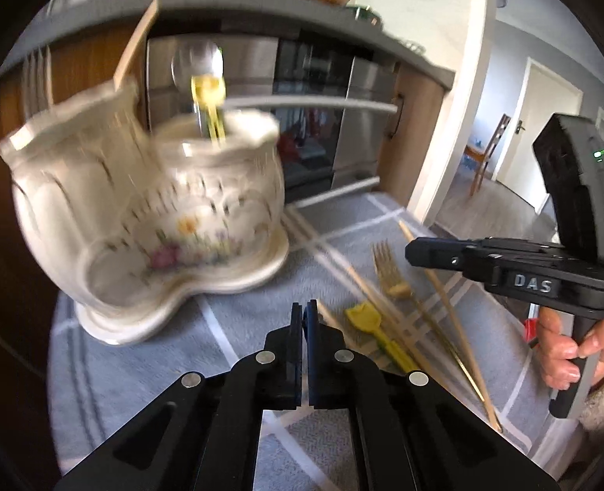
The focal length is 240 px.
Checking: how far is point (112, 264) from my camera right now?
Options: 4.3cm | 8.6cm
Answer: 8.6cm
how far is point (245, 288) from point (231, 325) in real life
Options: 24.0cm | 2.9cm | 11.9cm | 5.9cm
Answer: 2.9cm
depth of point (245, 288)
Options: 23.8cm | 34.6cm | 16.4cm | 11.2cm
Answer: 16.4cm
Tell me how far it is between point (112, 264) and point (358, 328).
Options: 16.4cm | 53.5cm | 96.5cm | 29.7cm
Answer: 16.4cm
